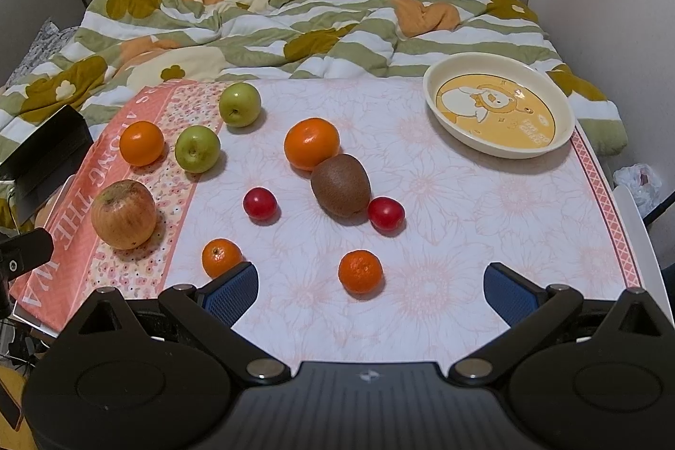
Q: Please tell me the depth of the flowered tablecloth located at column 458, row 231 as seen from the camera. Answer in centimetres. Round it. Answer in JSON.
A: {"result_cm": 33}
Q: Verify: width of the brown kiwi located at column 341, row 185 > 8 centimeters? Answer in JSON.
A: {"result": false}
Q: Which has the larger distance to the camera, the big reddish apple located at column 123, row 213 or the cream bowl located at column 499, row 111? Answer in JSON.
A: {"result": "cream bowl"}
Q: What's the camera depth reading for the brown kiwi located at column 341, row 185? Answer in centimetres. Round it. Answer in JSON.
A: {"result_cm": 32}
